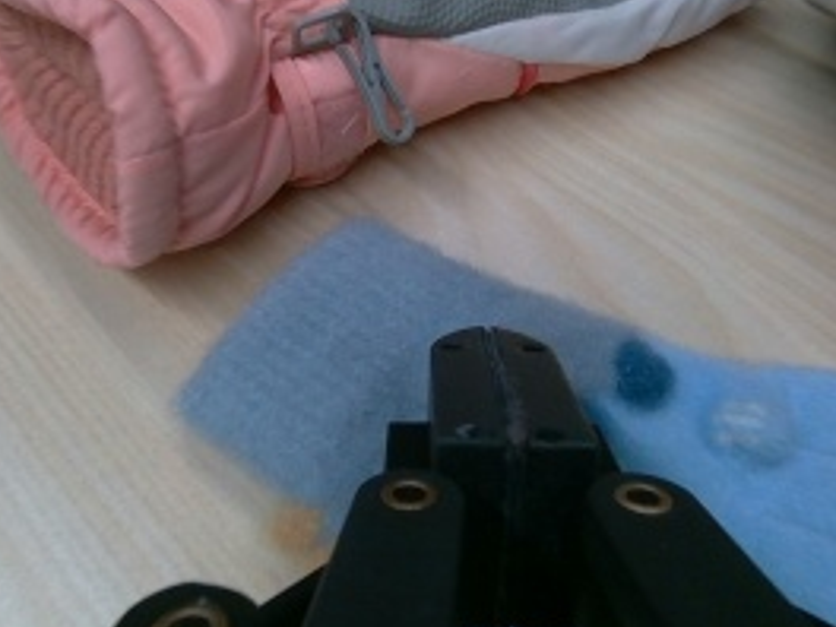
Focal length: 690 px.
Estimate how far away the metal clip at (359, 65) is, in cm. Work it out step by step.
Real size ≈ 2.8 cm
Endpoints: (310, 16), (413, 119)
Apparent size = √((413 − 310)² + (119 − 16)²) = 146 px
Distance = focal length × real size / apparent size = 690 × 2.8 / 146 = 13.2 cm
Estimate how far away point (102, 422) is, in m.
0.133
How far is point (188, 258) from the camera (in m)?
0.153
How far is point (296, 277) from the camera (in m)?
0.145
